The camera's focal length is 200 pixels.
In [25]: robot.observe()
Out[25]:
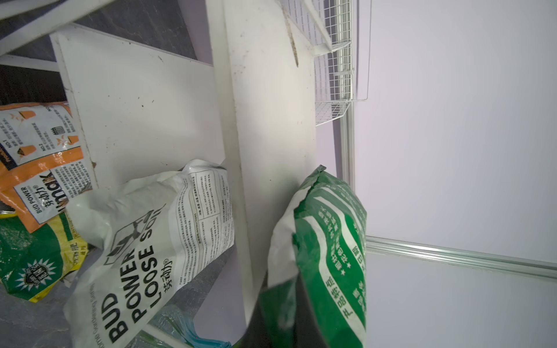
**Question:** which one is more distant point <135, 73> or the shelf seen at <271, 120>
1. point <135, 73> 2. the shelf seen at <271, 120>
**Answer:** 1.

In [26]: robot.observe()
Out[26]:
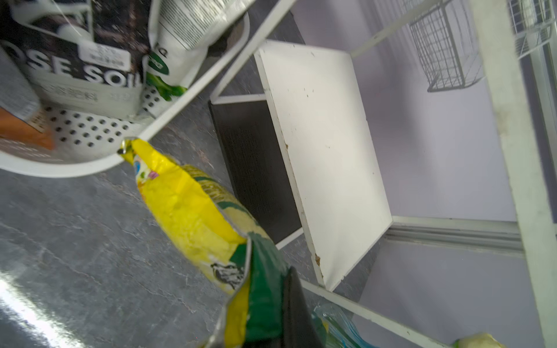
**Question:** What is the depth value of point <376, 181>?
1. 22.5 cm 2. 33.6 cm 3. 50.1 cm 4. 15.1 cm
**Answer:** 2.

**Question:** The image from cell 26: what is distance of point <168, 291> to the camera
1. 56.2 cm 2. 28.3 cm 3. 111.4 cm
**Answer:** 2.

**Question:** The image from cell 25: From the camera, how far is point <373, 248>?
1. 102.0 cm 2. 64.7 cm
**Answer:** 2.

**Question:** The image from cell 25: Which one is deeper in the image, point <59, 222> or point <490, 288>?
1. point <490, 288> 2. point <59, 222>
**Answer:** 1.

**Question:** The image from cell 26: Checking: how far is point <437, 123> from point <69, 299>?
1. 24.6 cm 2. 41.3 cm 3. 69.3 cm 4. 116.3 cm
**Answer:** 3.

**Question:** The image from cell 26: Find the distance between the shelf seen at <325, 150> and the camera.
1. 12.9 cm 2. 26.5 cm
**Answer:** 2.

